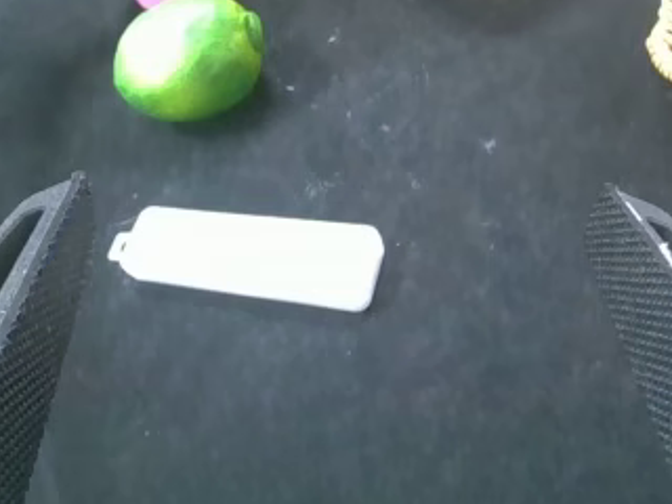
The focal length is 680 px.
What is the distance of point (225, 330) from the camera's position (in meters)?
0.306

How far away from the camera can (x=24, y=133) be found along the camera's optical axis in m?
0.420

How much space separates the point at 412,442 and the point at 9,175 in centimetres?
29.5

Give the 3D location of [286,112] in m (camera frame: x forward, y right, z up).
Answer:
(0.363, -0.027, 0.075)

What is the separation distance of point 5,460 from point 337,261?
218 mm

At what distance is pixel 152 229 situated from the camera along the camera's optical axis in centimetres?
33.5

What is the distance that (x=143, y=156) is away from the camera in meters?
0.379

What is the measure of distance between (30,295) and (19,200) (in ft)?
1.078

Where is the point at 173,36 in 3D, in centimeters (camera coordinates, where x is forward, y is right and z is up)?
(33.1, -8.1, 10.7)

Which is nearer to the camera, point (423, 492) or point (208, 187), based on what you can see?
point (423, 492)

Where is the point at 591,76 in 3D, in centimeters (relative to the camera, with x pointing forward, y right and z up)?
(31.6, 11.5, 8.0)

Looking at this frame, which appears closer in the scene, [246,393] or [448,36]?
[246,393]

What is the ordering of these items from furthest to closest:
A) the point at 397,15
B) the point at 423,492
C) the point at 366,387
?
1. the point at 397,15
2. the point at 366,387
3. the point at 423,492

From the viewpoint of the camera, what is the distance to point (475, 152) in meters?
0.315

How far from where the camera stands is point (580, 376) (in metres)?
0.253

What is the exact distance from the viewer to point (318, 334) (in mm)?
292

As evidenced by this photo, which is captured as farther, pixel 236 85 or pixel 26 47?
pixel 26 47

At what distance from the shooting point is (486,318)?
0.900ft

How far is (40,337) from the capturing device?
10.0 centimetres

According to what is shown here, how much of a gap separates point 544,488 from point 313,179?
0.171 m

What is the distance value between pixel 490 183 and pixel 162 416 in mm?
175

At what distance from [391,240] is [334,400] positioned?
0.247ft

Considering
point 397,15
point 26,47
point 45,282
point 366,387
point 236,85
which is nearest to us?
point 45,282
